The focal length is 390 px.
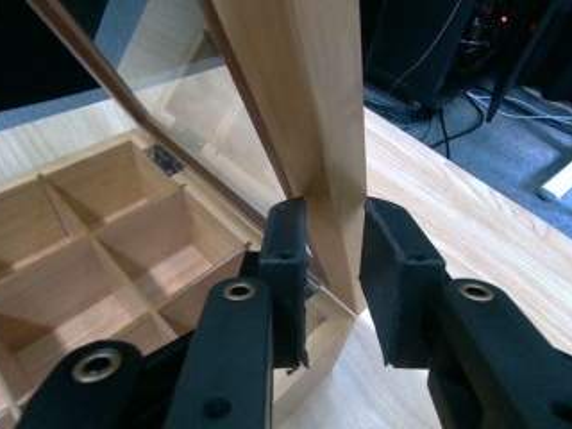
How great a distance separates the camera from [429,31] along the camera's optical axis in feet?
4.249

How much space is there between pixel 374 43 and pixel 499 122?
667 mm

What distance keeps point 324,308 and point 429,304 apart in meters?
0.150

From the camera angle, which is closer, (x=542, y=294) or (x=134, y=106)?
(x=134, y=106)

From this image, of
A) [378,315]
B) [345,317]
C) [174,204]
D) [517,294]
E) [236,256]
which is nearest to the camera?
[378,315]

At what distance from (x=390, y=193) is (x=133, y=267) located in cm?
25.4

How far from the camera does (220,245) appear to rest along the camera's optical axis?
277 millimetres

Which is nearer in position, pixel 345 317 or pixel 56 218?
pixel 345 317

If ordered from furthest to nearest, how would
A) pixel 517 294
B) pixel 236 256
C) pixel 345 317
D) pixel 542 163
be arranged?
pixel 542 163, pixel 517 294, pixel 236 256, pixel 345 317

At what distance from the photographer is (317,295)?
0.225 meters

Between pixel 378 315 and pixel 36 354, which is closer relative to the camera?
pixel 378 315

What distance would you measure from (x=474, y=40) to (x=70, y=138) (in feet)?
5.177

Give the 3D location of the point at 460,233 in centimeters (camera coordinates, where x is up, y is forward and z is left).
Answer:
(-1.8, 37.0, -16.9)

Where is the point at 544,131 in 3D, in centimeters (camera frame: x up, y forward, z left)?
(36.1, 164.7, -112.3)

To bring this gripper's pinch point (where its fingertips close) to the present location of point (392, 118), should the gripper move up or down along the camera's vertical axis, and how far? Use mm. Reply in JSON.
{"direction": "up", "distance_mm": 399}

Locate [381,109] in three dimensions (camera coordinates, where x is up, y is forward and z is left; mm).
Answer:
(425, 1570, -390)

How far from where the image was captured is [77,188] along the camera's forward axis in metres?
0.295

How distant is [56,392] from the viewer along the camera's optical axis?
0.171 ft

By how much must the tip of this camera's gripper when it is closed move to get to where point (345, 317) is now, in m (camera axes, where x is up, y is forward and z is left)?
(-0.051, 0.105, -0.022)

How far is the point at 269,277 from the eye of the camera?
0.076 m

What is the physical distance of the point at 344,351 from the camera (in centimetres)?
28.1

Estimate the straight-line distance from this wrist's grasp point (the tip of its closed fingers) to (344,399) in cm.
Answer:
19.0

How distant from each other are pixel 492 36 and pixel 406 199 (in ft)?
5.036

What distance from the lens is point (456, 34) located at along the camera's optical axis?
4.223 ft

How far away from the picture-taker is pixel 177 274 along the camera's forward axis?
0.306 meters

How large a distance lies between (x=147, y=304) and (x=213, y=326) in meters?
0.168

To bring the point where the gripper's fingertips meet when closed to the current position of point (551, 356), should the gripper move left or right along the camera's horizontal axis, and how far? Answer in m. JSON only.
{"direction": "right", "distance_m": 0.025}
